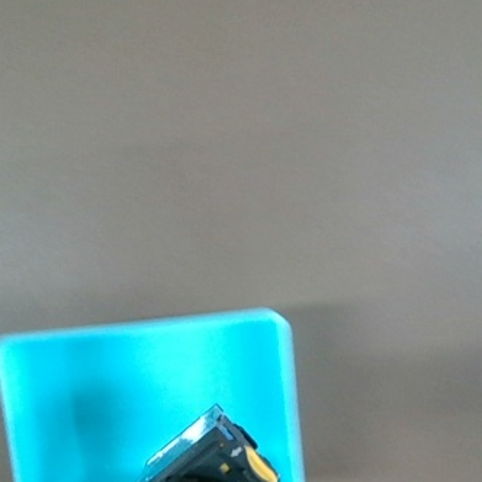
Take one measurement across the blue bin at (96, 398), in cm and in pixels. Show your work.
Physical span ≈ 14.9 cm
Edges: (9, 444), (296, 414)
Span in pixels = √((296 - 9)² + (444 - 414)²) = 289 px
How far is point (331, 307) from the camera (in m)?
0.347
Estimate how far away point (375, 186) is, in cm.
33.8
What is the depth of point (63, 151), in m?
0.338
